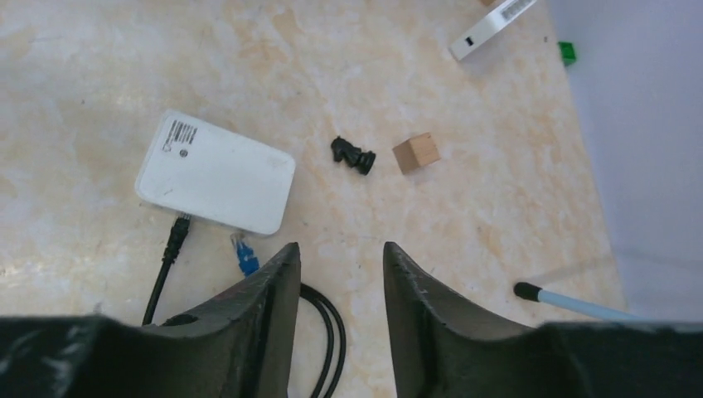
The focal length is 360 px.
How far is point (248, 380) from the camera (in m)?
0.07
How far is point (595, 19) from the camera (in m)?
0.55
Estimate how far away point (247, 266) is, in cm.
26.2
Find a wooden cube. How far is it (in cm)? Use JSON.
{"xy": [416, 152], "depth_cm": 34.6}
